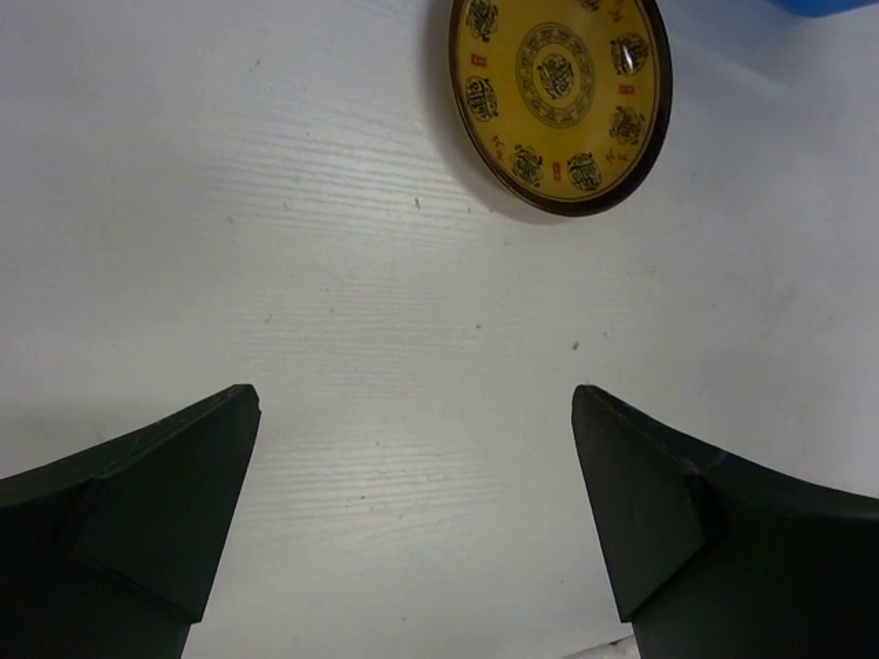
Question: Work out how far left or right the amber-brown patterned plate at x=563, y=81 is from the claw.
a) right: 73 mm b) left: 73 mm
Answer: a

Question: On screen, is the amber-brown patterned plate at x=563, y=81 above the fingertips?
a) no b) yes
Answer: b

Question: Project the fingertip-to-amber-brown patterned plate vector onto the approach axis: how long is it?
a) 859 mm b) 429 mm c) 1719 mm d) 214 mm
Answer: d

